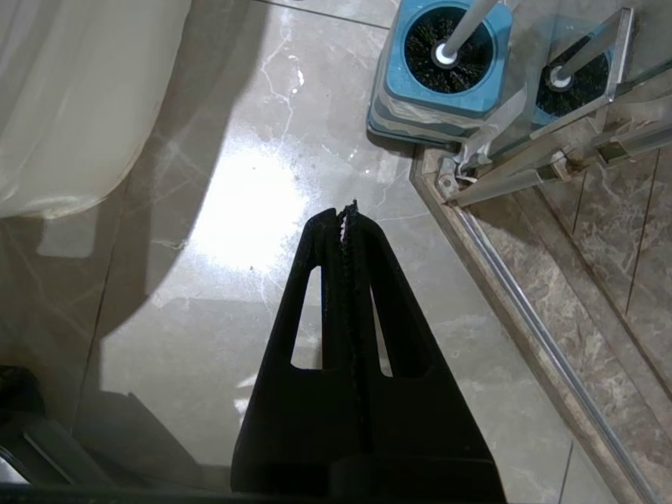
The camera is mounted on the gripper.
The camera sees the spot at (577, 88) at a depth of 32.3 cm.
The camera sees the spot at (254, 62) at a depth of 53.9 cm.
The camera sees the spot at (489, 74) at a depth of 42.3 cm.
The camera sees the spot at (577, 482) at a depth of 53.7 cm.
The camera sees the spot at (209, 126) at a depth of 53.5 cm.
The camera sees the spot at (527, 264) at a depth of 51.6 cm.
